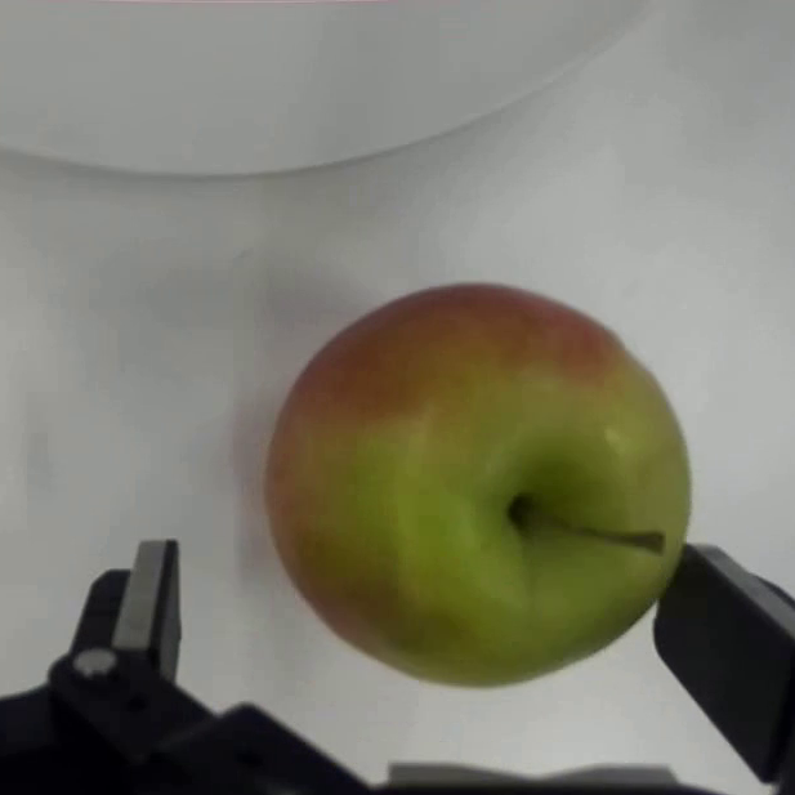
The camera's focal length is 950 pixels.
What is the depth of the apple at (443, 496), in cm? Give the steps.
Real span ≈ 6.7 cm
Endpoints: (282, 561), (670, 406)
Apparent span = √((670 - 282)² + (561 - 406)²) = 418 px
Distance = focal length · real span / apparent span = 950 · 6.7 / 418 = 15.2 cm
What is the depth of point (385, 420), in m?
0.145
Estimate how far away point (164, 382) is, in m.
0.190
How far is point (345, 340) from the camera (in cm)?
15.9
